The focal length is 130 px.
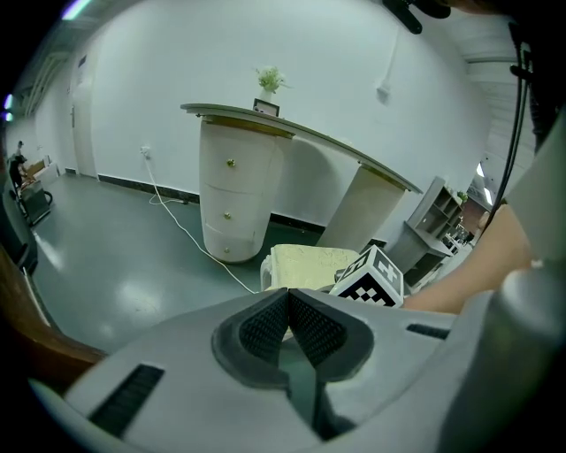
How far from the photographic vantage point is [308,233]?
48.57 inches

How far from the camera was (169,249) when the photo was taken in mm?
679

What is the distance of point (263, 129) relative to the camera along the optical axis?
36.8 cm

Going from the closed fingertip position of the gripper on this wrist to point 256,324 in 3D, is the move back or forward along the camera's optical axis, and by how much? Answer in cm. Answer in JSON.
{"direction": "back", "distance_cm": 4.3}

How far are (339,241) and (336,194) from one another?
459 mm

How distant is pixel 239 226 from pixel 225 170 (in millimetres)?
259

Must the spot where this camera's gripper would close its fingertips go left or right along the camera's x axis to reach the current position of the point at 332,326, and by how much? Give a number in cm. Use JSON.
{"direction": "right", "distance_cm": 1.8}

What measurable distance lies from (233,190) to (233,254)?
1.229 ft

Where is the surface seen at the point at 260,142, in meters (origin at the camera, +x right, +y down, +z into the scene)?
(-0.080, -0.270, 0.392)

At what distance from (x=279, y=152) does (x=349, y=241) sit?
613 mm

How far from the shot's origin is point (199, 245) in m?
0.778

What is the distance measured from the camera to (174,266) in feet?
2.034

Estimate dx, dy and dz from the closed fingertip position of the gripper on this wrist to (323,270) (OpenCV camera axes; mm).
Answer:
(103, 80, 257)

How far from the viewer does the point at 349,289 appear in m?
0.135

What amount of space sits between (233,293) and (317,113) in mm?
1197

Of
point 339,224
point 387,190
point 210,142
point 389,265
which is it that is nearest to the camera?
point 389,265

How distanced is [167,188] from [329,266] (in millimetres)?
1444

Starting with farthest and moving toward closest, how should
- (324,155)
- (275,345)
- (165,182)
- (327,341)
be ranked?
(165,182) > (324,155) > (275,345) > (327,341)

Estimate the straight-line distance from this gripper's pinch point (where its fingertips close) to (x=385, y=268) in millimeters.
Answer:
116

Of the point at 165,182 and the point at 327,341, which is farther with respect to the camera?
the point at 165,182

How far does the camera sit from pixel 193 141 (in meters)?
0.793

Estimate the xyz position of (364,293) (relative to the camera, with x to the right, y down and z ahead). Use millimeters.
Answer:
(89, 77, 126)

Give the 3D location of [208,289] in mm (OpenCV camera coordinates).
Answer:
(-401, 343, 600)

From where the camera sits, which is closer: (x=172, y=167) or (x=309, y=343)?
(x=309, y=343)

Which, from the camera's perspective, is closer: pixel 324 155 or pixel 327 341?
pixel 327 341

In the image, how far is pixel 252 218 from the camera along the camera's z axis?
0.597 meters

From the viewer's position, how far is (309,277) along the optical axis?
1.099 ft
